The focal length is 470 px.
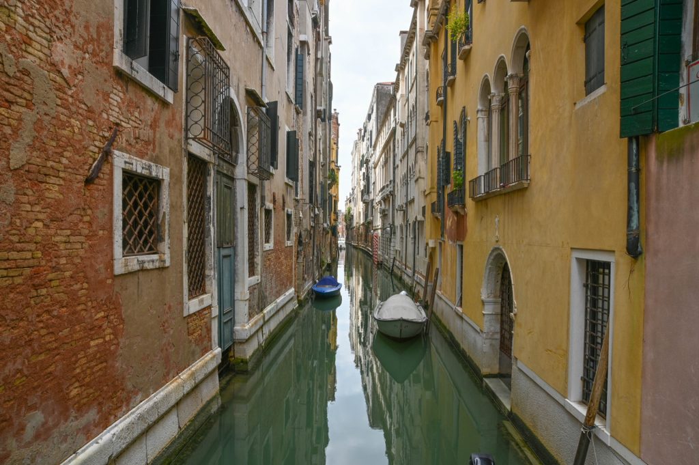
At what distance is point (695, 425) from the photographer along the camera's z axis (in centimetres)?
265

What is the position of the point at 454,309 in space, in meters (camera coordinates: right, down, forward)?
(2.25, 1.64, 9.92)

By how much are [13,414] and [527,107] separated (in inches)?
235

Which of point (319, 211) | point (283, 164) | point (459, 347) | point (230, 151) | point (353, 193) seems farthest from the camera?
point (353, 193)

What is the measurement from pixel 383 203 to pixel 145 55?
28189 millimetres

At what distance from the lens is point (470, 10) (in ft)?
29.0

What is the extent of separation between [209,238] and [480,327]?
454 cm

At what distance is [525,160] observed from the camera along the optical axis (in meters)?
5.63

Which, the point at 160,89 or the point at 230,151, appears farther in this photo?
the point at 230,151

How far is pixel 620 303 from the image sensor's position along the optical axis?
3408 millimetres

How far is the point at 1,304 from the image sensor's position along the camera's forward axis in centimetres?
266

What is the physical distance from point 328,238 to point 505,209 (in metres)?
22.7

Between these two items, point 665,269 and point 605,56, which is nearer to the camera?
point 665,269

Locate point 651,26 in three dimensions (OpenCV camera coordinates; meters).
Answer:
(2.01, -1.37, 3.10)

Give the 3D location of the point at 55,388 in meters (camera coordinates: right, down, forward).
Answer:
(-1.96, 1.04, 3.10)

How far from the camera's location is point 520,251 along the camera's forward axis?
5.84 metres

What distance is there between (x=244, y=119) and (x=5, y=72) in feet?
17.2

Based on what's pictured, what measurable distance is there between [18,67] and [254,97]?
564 cm

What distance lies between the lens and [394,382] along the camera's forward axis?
8453mm

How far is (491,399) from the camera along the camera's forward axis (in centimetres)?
683

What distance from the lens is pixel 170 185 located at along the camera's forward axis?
4848 millimetres

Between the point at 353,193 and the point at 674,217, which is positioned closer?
the point at 674,217

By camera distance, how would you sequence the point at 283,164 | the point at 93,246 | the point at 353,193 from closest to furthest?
the point at 93,246 → the point at 283,164 → the point at 353,193
